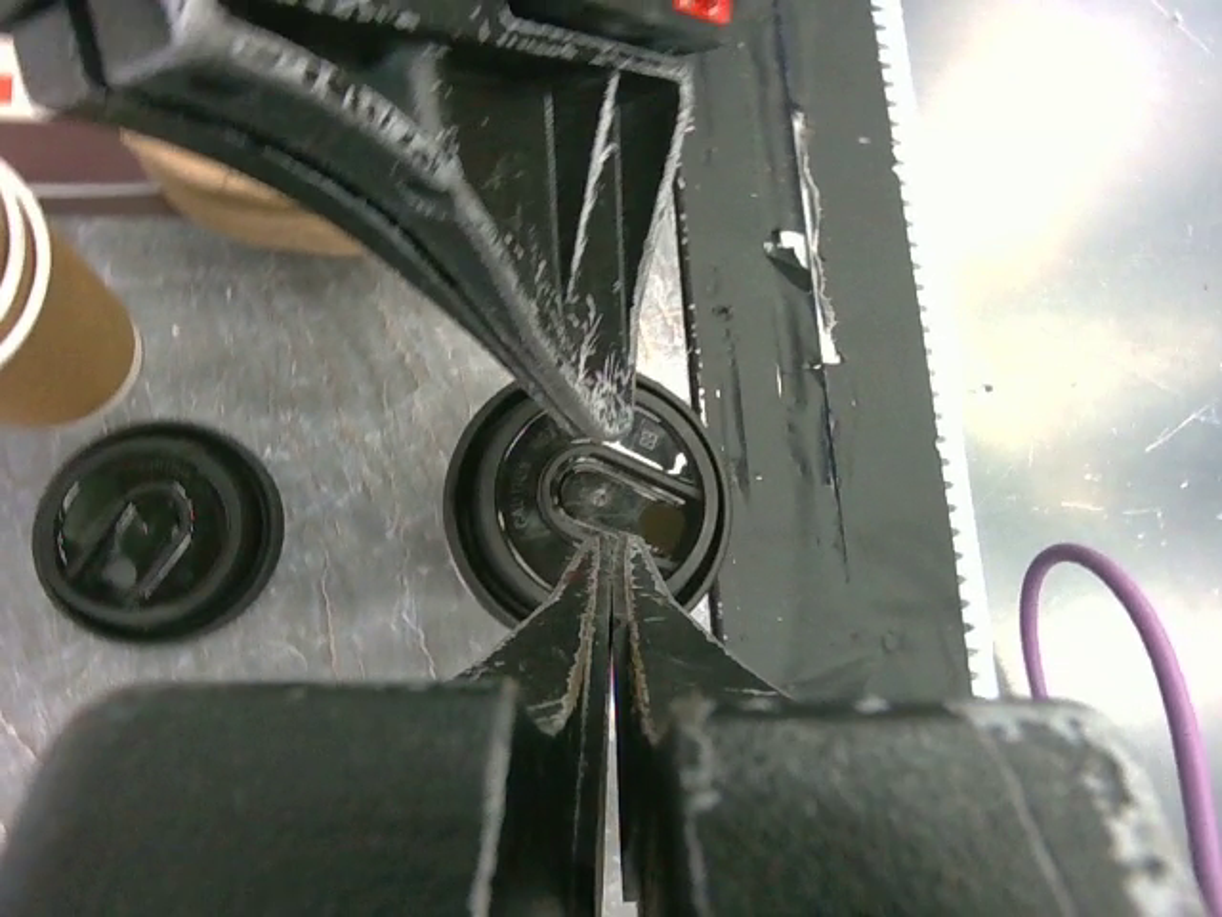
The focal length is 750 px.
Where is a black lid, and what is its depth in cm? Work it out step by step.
Location: (159, 526)
Endpoints: (158, 423), (158, 639)
Apparent size = 639 − 423 = 216 px
Actual size ≈ 8.4 cm
Depth = focal length × actual size / apparent size = 750 × 8.4 / 216 = 29.2 cm
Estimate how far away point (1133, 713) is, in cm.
34.8
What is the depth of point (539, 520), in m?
0.214
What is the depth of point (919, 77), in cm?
38.5
